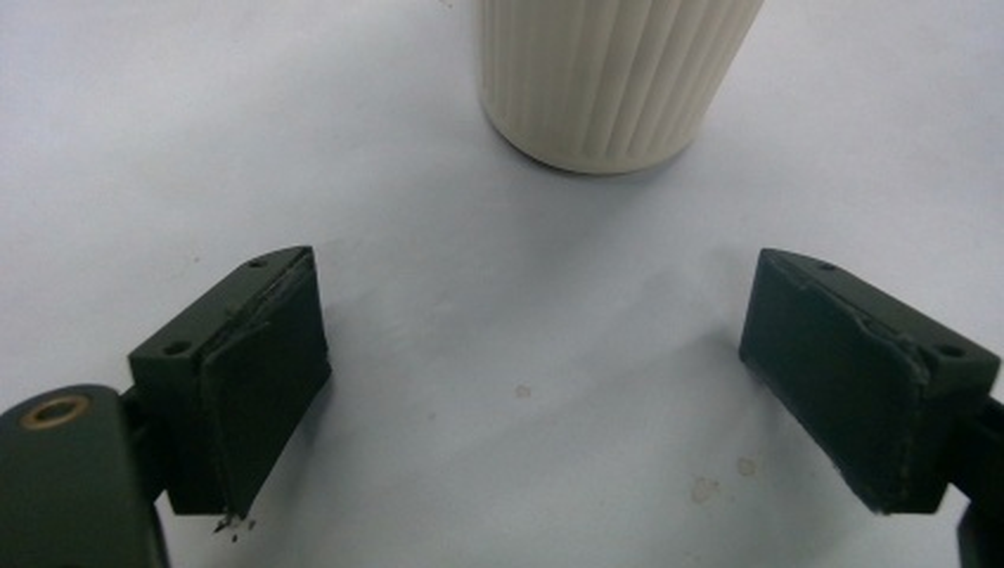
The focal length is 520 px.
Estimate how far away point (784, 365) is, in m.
0.081
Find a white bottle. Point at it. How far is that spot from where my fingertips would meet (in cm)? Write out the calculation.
Where the fingertips would meet: at (548, 293), depth ≈ 11.2 cm
White bottle: at (605, 69), depth ≈ 9.5 cm
Ahead = object depth - fingertip depth = 9.5 - 11.2 = -1.7 cm
Right of the fingertips ≈ 0.9 cm
Down from the fingertips ≈ -4.2 cm
Total distance = sqrt(ahead^2 + right^2 + down^2) = sqrt((-1.7)^2 + 0.9^2 + (-4.2)^2) = 4.6 cm
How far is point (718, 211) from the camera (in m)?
0.118
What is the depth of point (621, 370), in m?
0.103
